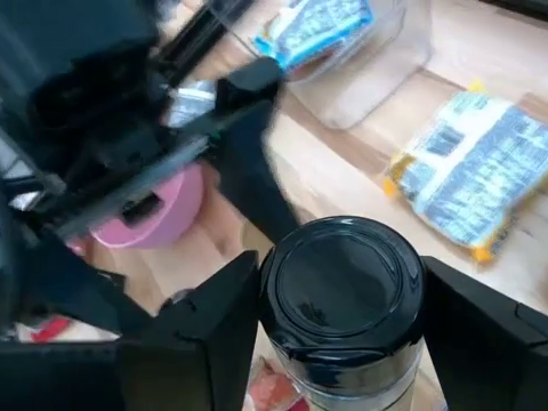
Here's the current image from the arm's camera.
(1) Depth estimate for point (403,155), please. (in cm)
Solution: 32.4
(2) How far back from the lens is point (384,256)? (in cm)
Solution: 9.4
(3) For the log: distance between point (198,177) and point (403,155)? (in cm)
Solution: 23.8
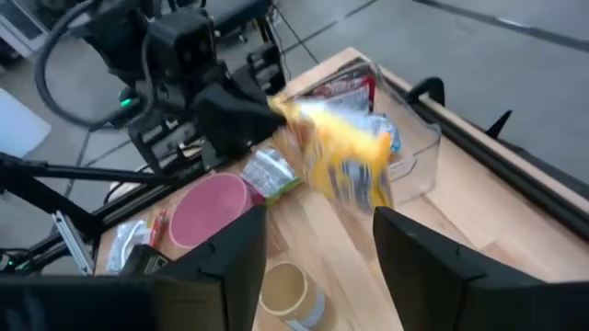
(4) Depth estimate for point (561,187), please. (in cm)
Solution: 37.4
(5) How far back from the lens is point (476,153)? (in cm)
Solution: 45.0
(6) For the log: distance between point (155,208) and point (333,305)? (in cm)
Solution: 47.8
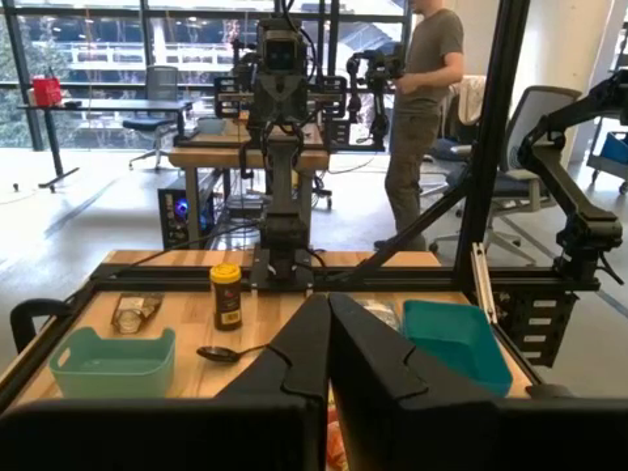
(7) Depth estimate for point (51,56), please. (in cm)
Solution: 399.9
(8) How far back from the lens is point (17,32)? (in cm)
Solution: 388.6
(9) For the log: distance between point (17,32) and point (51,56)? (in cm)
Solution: 34.9
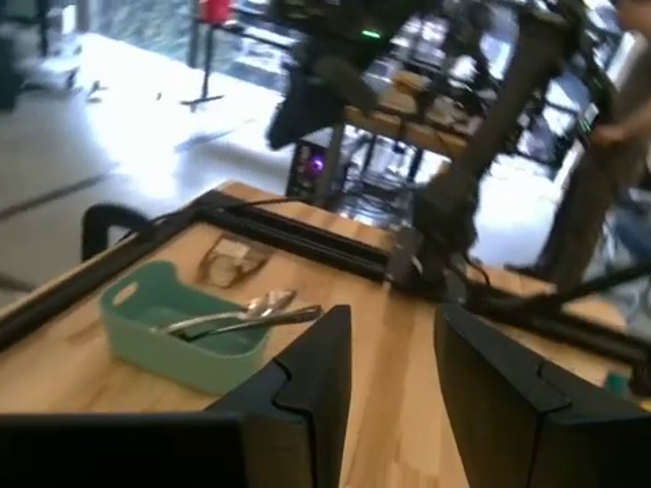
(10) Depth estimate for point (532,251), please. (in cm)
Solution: 297.4
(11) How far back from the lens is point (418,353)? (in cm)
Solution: 53.0
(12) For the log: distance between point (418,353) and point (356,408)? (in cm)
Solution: 13.1
